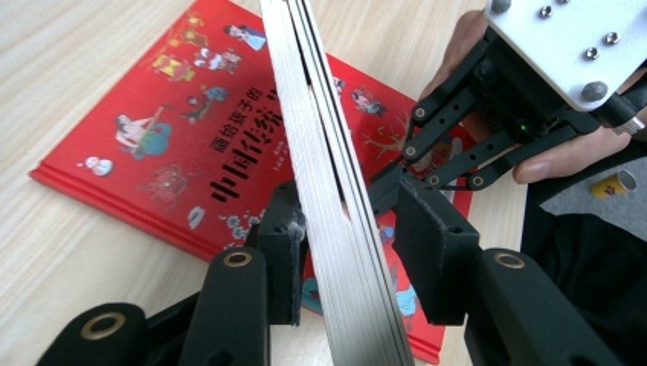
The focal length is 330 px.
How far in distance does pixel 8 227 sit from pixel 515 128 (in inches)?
10.45

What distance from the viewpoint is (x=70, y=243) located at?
0.567 feet

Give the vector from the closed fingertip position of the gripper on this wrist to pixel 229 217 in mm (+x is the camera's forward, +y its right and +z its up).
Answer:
(77, -64, -12)

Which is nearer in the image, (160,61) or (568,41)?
(568,41)

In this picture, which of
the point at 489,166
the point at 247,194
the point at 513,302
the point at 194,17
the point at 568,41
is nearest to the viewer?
the point at 513,302

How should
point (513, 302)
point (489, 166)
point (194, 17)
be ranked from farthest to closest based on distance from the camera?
point (194, 17) > point (489, 166) > point (513, 302)

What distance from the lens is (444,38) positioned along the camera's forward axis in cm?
31.7

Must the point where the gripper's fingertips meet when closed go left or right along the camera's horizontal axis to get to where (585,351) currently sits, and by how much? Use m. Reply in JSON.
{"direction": "right", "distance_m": 0.028}

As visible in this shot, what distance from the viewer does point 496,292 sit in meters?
0.061

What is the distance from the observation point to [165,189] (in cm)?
18.6

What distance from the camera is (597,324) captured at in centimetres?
28.9

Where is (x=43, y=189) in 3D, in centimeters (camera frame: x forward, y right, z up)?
(17.9, -15.3, -0.4)

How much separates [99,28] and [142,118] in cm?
8.5

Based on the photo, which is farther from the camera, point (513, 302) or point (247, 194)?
point (247, 194)

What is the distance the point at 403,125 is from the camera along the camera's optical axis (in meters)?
0.251

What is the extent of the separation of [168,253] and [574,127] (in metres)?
0.220

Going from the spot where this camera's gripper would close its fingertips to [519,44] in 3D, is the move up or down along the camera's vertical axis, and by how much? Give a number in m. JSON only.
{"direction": "up", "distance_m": 0.060}

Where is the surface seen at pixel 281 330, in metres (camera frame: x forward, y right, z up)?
(0.185, -0.024, -0.082)

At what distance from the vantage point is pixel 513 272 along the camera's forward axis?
6.4cm

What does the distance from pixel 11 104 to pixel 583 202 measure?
1.568m

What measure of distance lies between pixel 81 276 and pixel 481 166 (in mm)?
221

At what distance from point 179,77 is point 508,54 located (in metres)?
0.191

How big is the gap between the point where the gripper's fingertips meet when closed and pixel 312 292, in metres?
0.098

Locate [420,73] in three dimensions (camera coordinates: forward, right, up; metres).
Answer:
(0.290, 0.085, 0.096)

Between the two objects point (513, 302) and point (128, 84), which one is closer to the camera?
point (513, 302)

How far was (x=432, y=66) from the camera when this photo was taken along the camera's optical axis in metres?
0.298

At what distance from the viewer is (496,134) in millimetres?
176
